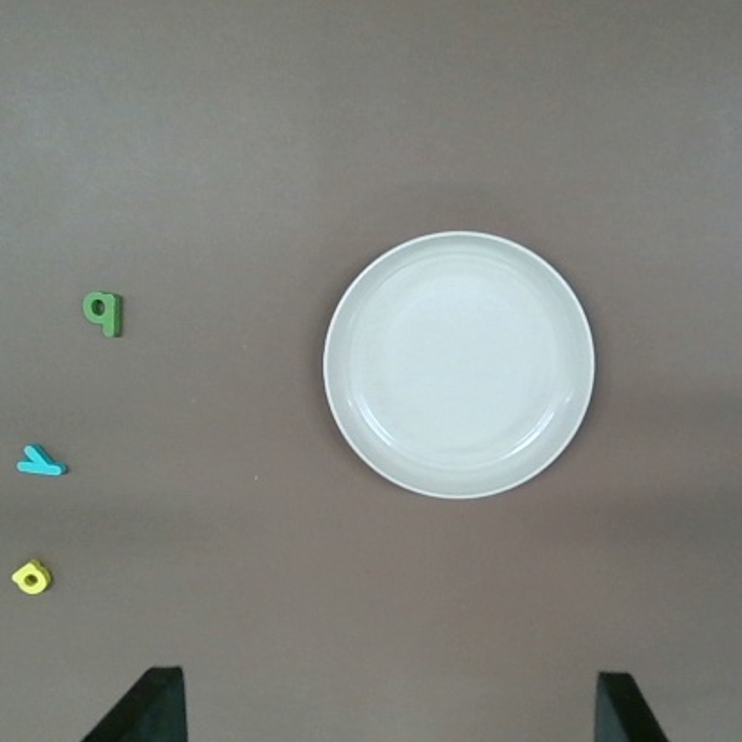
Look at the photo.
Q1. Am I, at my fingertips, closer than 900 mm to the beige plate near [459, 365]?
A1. yes

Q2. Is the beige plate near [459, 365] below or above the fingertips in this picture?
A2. above

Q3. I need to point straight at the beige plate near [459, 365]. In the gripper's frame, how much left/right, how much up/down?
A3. right: 27 mm; up: 69 mm

